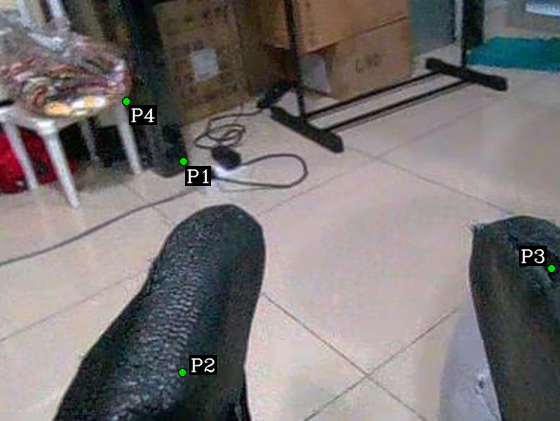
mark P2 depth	0.063 m
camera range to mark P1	1.733 m
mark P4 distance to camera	1.682 m
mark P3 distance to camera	0.071 m
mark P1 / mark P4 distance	0.222 m
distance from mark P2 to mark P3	0.044 m
